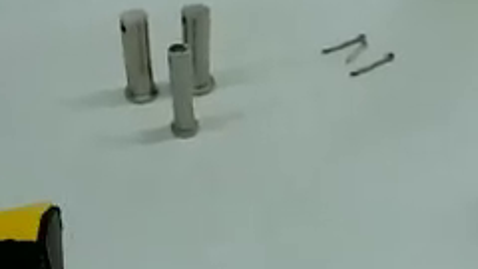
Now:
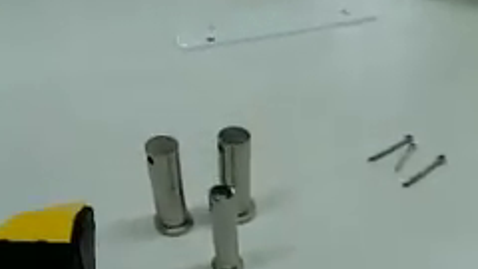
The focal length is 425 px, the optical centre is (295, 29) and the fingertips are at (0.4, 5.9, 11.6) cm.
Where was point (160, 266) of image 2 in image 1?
[127, 127]
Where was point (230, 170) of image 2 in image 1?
[191, 39]
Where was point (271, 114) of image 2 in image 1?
[240, 12]
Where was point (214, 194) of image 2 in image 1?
[172, 52]
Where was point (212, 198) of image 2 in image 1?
[171, 57]
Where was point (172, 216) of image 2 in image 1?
[140, 86]
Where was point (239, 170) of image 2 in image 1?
[200, 40]
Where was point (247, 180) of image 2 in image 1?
[207, 53]
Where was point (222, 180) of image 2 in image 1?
[182, 43]
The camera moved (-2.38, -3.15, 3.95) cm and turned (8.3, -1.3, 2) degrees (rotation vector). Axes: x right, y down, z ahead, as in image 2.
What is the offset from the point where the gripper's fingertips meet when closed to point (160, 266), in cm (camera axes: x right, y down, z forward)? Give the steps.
In image 1: (127, 127)
Lens distortion: too large to triangulate
Depth by eye ≈ 21.1 cm
Right of the camera ≈ -7.9 cm
Down from the camera ≈ 13.8 cm
Offset = (right, down, depth) − fingertips = (-7.9, 13.8, 21.1) − (0.4, 5.9, 11.6) = (-8.3, 7.9, 9.5) cm
Between the fingers? no
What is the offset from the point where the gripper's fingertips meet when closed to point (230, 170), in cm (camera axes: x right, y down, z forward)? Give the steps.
In image 1: (191, 39)
Lens distortion: too large to triangulate
Depth by eye ≈ 23.8 cm
Right of the camera ≈ -3.9 cm
Down from the camera ≈ 8.3 cm
Offset = (right, down, depth) − fingertips = (-3.9, 8.3, 23.8) − (0.4, 5.9, 11.6) = (-4.3, 2.4, 12.2) cm
Between the fingers? no
